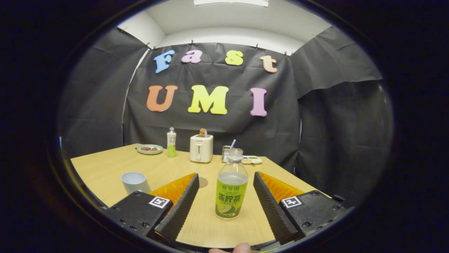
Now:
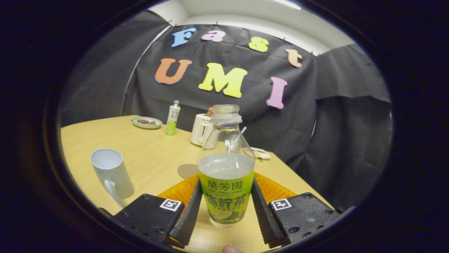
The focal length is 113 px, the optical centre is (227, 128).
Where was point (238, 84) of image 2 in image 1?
[222, 102]
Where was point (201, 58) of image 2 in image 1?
[185, 82]
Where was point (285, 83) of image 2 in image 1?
[264, 91]
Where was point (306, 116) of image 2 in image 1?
[291, 117]
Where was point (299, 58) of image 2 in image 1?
[273, 63]
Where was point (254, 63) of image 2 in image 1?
[233, 78]
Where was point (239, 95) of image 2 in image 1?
[225, 112]
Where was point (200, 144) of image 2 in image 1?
[198, 161]
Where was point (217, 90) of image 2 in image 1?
[205, 110]
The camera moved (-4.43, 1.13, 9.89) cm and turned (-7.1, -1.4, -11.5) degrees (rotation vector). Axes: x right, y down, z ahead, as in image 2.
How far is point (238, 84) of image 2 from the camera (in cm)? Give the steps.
In image 1: (222, 102)
Lens distortion: too large to triangulate
Estimated depth ~ 82.0 cm
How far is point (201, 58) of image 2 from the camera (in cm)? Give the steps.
In image 1: (185, 82)
Lens distortion: too large to triangulate
Estimated depth ~ 77.4 cm
